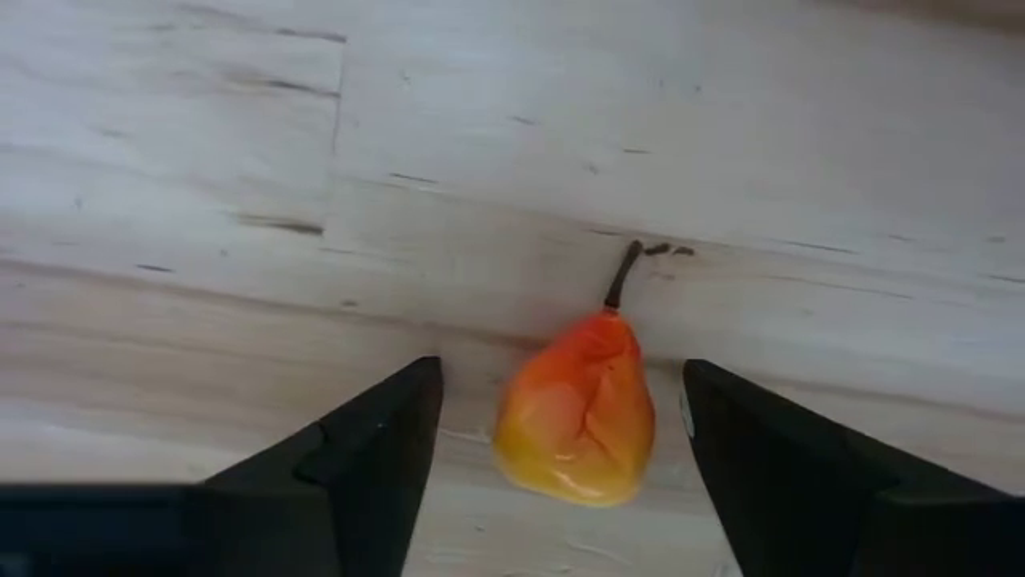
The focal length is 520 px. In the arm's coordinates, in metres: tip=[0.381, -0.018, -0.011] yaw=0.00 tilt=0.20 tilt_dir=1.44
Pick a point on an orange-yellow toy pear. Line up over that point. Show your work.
Orange-yellow toy pear: at (574, 431)
Where the gripper would land: (563, 378)
Offset right in the image ~ 0.000 m
Offset up in the image ~ -0.003 m
Image right, in the arm's axes = (cos(yaw), sin(yaw)) = (cos(0.00), sin(0.00)) = (1.000, 0.000)
Image up, in the arm's axes = (-sin(yaw), cos(yaw)) = (0.000, 1.000)
Move = offset right * image right + offset up * image up = 0.000 * (1.000, 0.000) + (-0.003) * (0.000, 1.000) = (0.000, -0.003) m
Goal = tip + move = (0.381, -0.018) + (0.000, -0.003) = (0.381, -0.021) m
Distance to move = sqrt(0.000**2 + (-0.003)**2) = 0.003 m
Lined up before the move (within 0.02 m)? 0.003 < 0.02, so yes
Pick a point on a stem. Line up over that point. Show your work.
Stem: at (635, 249)
Where the gripper would land: (563, 378)
Offset right in the image ~ 0.015 m
Offset up in the image ~ 0.027 m
Image right, in the arm's axes = (cos(yaw), sin(yaw)) = (cos(0.00), sin(0.00)) = (1.000, 0.000)
Image up, in the arm's axes = (-sin(yaw), cos(yaw)) = (0.000, 1.000)
Move = offset right * image right + offset up * image up = 0.015 * (1.000, 0.000) + 0.027 * (0.000, 1.000) = (0.015, 0.027) m
Goal = tip + move = (0.381, -0.018) + (0.015, 0.027) = (0.396, 0.009) m
Distance to move = sqrt(0.015**2 + 0.027**2) = 0.031 m
Lined up before the move (within 0.02 m)? 0.031 >= 0.02, so no
